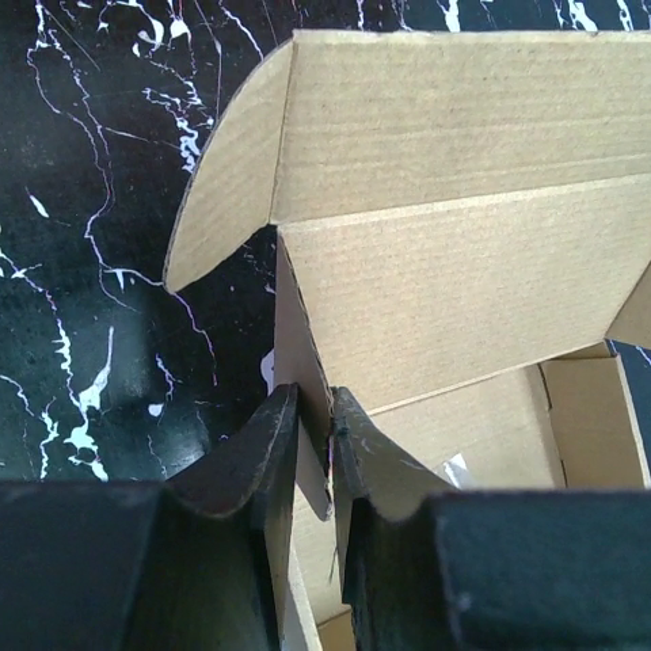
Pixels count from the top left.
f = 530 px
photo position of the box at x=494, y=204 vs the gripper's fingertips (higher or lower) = Higher.
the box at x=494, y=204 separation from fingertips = 8 centimetres.
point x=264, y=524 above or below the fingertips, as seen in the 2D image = Below.
